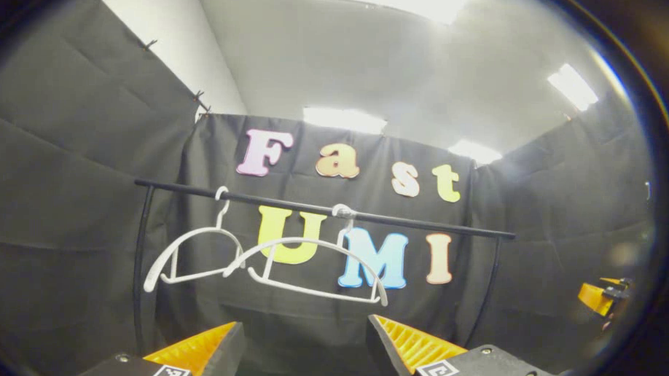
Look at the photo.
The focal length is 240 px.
<question>Tell me how far into the scene the spot at pixel column 466, row 179 sits, measured from the camera. No need to be exact. Answer in a sentence.</question>
<answer>The spot at pixel column 466, row 179 is at a depth of 1.2 m.</answer>
<question>Between the spot at pixel column 466, row 179 and the spot at pixel column 199, row 47, what's the distance? No need to be exact. Answer in a sentence.</question>
<answer>Going straight from the spot at pixel column 466, row 179 to the spot at pixel column 199, row 47 covers 2.3 m.</answer>
<question>is the spot at pixel column 237, row 77 more distant from the lens than the spot at pixel column 352, row 154
True or false?</question>
<answer>True</answer>
<question>Taking depth into account, what's the distance between the spot at pixel column 345, row 333 and the spot at pixel column 352, row 154? No need to be exact. Answer in a sentence.</question>
<answer>A string stretched from the spot at pixel column 345, row 333 to the spot at pixel column 352, row 154 would measure 1.0 m.</answer>
<question>Check if the spot at pixel column 199, row 47 is closer to camera than the spot at pixel column 344, row 106. True or false?</question>
<answer>True</answer>
<question>What's the distance from my viewpoint to the spot at pixel column 401, row 212? No need to be exact. Answer in a sentence.</question>
<answer>The range from the camera to the spot at pixel column 401, row 212 is 1.1 m.</answer>
<question>need distance the spot at pixel column 401, row 212 to the spot at pixel column 344, row 106
No need to be exact. Answer in a sentence.</question>
<answer>The spot at pixel column 344, row 106 lies at a distance from the spot at pixel column 401, row 212 of about 2.2 m.</answer>
